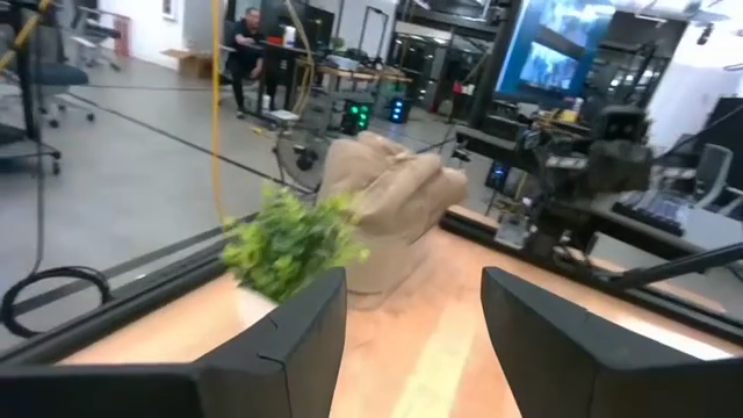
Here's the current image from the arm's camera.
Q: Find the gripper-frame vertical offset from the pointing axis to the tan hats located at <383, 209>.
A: down 10.2 cm
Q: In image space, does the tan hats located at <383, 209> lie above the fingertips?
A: yes
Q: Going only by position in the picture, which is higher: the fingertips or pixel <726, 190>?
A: pixel <726, 190>
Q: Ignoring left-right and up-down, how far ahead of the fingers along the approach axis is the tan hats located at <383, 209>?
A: approx. 34.9 cm
